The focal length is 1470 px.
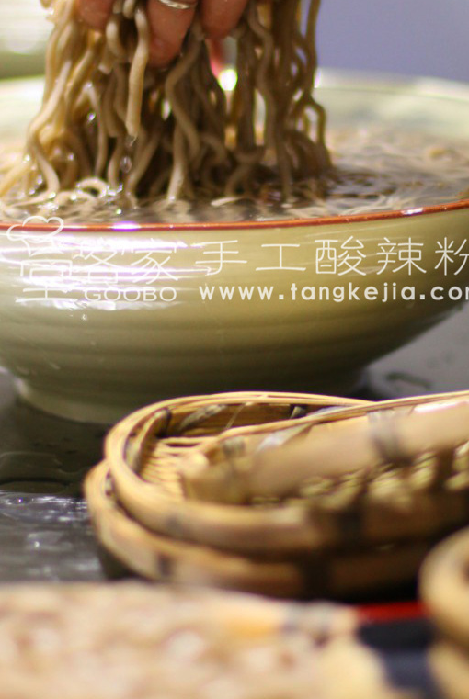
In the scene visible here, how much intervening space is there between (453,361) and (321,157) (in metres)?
0.18

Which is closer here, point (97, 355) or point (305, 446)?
point (305, 446)

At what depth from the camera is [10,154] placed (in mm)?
1132

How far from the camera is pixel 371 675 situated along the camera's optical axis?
0.53 m

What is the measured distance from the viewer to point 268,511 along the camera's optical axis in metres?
0.63

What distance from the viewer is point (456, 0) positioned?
165 inches

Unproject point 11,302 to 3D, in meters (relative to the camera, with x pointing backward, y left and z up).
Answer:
(-0.86, 0.13, 0.03)

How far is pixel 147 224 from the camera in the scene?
92 centimetres

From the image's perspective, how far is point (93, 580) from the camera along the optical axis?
754mm

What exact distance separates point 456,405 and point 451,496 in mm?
62

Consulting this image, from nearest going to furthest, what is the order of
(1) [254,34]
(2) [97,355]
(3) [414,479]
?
(3) [414,479], (2) [97,355], (1) [254,34]

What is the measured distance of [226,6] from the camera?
3.23ft

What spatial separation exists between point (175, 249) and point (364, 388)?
0.26m

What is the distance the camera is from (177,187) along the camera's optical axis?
1018 mm

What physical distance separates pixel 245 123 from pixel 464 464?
46cm

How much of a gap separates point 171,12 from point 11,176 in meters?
0.17

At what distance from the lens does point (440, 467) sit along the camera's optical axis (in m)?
0.66

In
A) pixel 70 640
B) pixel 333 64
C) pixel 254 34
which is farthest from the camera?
pixel 333 64

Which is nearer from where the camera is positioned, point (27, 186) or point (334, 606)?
point (334, 606)

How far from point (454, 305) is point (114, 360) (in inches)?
9.1

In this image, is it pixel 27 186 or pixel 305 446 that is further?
pixel 27 186

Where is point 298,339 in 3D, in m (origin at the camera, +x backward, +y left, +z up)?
(-0.90, -0.04, 0.01)

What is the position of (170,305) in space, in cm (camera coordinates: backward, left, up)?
(-85, 4, 3)
